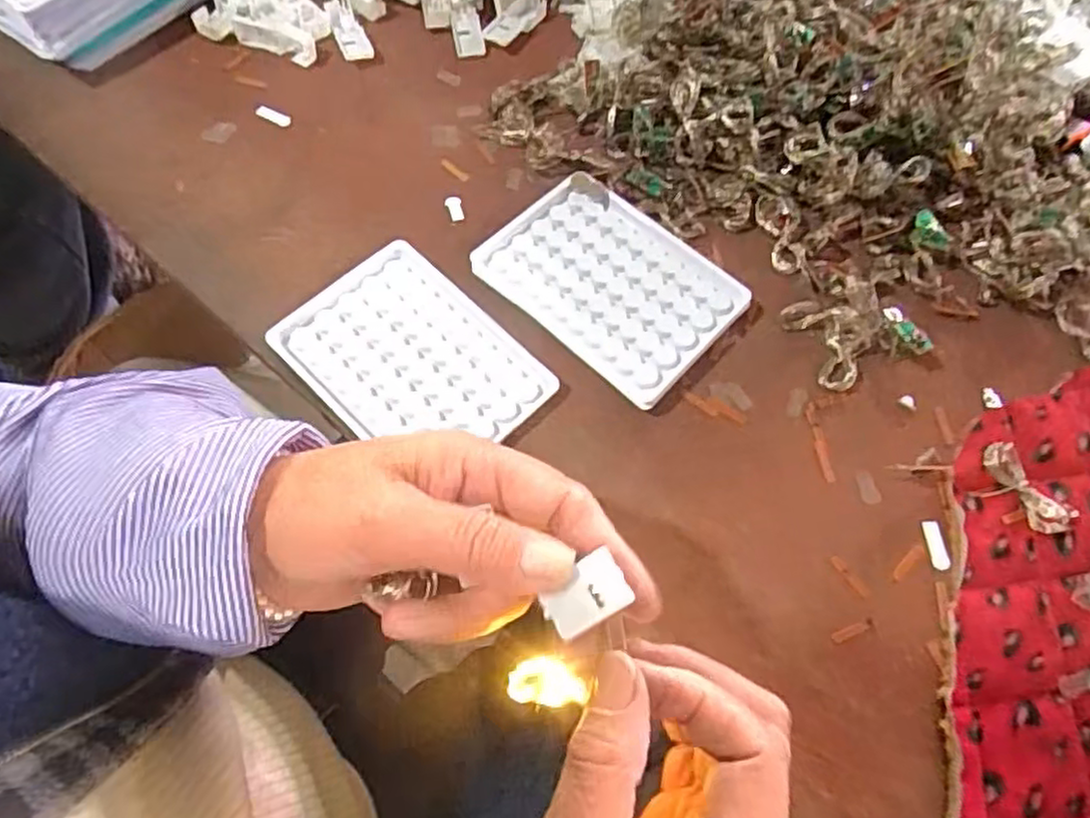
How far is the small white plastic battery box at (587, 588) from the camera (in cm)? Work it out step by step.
Edge pixels: (545, 619), (621, 570)
Actual size ≈ 2.9 cm
Apparent size = √((621 − 545)² + (619 − 570)²) = 90 px
Focal length ≈ 710 px
Distance from the camera = focal length × actual size / apparent size = 710 × 2.9 / 90 = 22.9 cm
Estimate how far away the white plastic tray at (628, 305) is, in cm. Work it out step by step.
Edge pixels: (525, 209), (703, 355)
Actual size ≈ 13.0 cm
Apparent size = √((703 − 525)² + (355 − 209)²) = 230 px
Distance from the camera = focal length × actual size / apparent size = 710 × 13.0 / 230 = 40.1 cm
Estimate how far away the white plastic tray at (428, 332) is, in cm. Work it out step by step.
Edge pixels: (340, 277), (502, 441)
Actual size ≈ 12.4 cm
Apparent size = √((502 − 340)² + (441 − 277)²) = 231 px
Distance from the camera = focal length × actual size / apparent size = 710 × 12.4 / 231 = 38.1 cm
